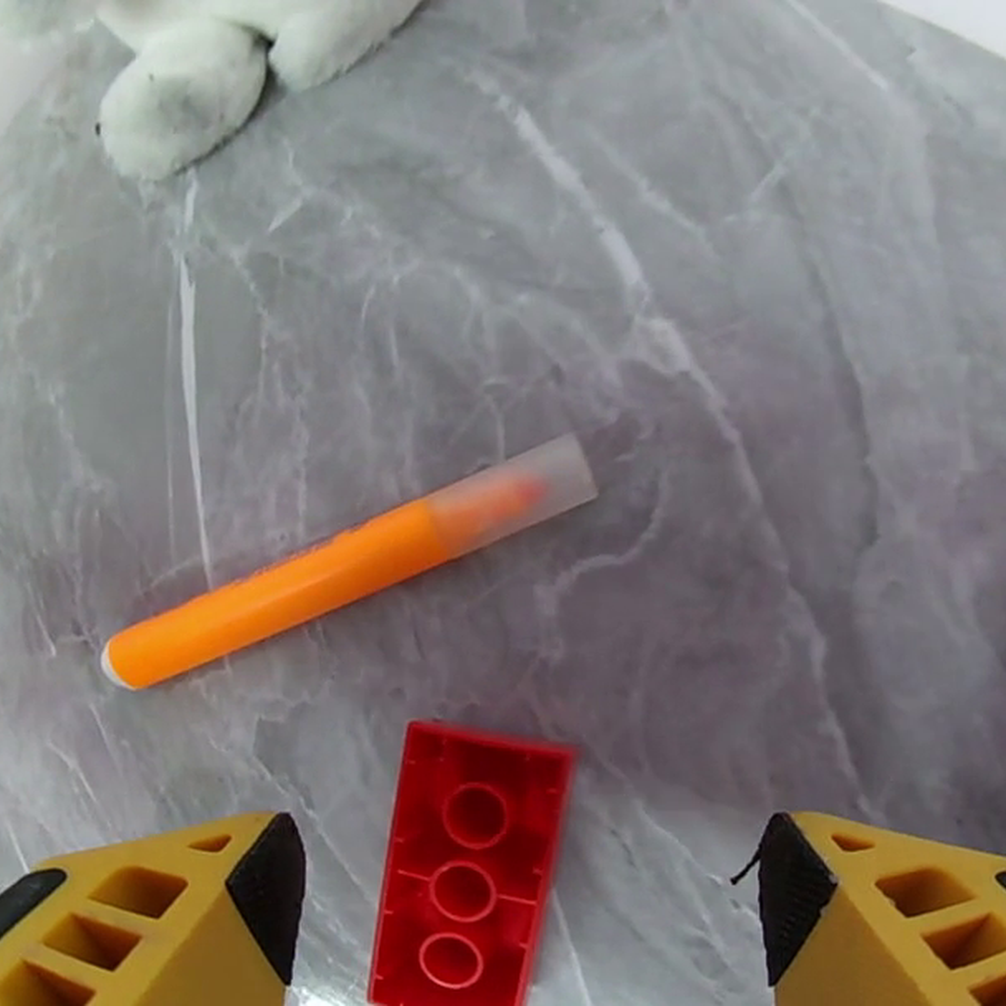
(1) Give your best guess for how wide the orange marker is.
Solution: 14mm.
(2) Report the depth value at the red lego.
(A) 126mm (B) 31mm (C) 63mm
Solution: A
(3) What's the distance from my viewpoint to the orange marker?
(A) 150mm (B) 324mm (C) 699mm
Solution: A
